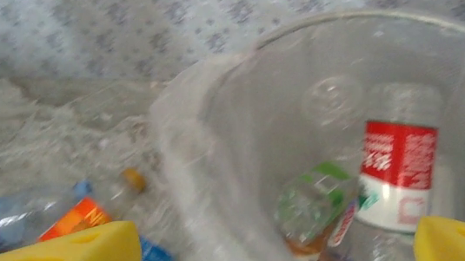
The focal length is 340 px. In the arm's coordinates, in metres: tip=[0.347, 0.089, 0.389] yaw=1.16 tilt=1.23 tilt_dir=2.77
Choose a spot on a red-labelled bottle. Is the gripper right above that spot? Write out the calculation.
Red-labelled bottle: pixel (398, 176)
Spot straight below the gripper: below the picture
Error right in the picture ~ 0.085 m
Error up in the picture ~ 0.116 m
Picture right, in the arm's axes = (cos(yaw), sin(yaw)) = (cos(1.16), sin(1.16)) = (0.399, 0.917)
Picture up, in the arm's axes = (-sin(yaw), cos(yaw)) = (-0.917, 0.399)
Move = error right * picture right + error up * picture up = 0.085 * (0.399, 0.917) + 0.116 * (-0.917, 0.399) = (-0.072, 0.124) m
Goal = tip + move = (0.347, 0.089) + (-0.072, 0.124) = (0.275, 0.213) m
Distance to move = sqrt((-0.072)**2 + 0.124**2) = 0.143 m
Lined up (within 0.02 m)? 0.143 >= 0.02, so no
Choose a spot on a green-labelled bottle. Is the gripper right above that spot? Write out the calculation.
Green-labelled bottle: pixel (311, 202)
Spot straight below the gripper: below the picture
Error right in the picture ~ 0.011 m
Error up in the picture ~ 0.136 m
Picture right, in the arm's axes = (cos(yaw), sin(yaw)) = (cos(1.16), sin(1.16)) = (0.399, 0.917)
Picture up, in the arm's axes = (-sin(yaw), cos(yaw)) = (-0.917, 0.399)
Move = error right * picture right + error up * picture up = 0.011 * (0.399, 0.917) + 0.136 * (-0.917, 0.399) = (-0.120, 0.064) m
Goal = tip + move = (0.347, 0.089) + (-0.120, 0.064) = (0.227, 0.153) m
Distance to move = sqrt((-0.120)**2 + 0.064**2) = 0.136 m
Lined up (within 0.02 m)? 0.136 >= 0.02, so no
